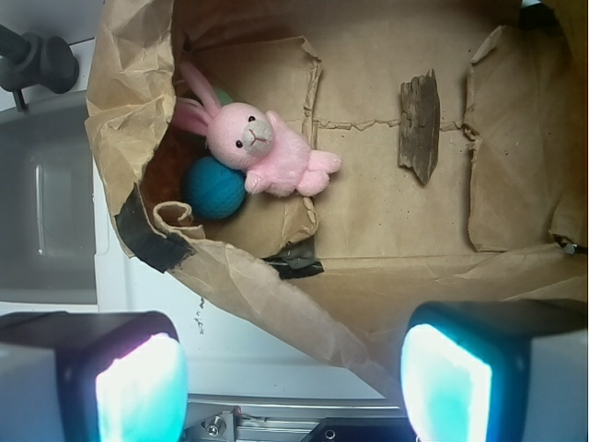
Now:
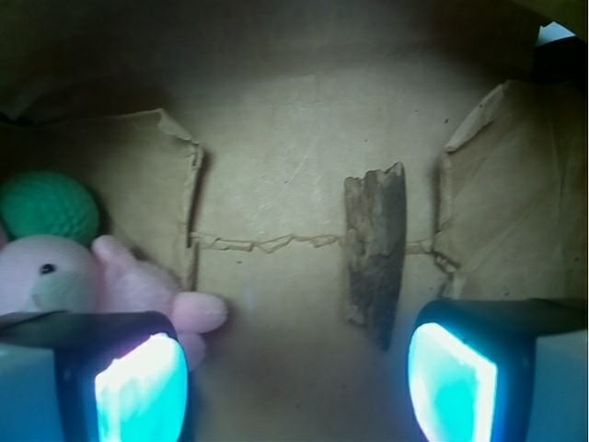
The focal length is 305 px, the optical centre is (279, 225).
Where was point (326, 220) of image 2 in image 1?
[397, 110]
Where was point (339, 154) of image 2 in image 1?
[404, 69]
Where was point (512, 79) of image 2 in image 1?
[507, 25]
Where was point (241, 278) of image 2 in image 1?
[343, 147]
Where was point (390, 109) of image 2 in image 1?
[435, 42]
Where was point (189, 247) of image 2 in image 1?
[312, 126]
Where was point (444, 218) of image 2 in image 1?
[469, 104]
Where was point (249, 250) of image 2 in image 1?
[349, 128]
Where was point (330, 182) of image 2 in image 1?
[399, 87]
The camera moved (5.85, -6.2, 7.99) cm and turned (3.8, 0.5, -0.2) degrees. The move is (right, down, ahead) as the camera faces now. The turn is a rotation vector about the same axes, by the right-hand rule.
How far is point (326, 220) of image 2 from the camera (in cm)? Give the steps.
Match in image 1: (397, 110)
Lens distortion: small
Corrected for the turn = (397, 110) rotated by (-3.8, -0.5, 0.2) degrees = (392, 133)
Disparity in y = 133 - 220 = -87 px
Pixels from centre = 133 - 225 = -92 px
Depth = (focal length * move down - pixels from centre * move ahead) / disparity = (305 * (-6.2) - (-92) * 7.99) / (-87) = (-1891 - (-735.08)) / (-87) = -1155.92 / (-87) = 13.3 cm
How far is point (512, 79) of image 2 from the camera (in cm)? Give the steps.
Match in image 1: (507, 25)
Lens distortion: too large to triangulate
Depth: about 11.6 cm
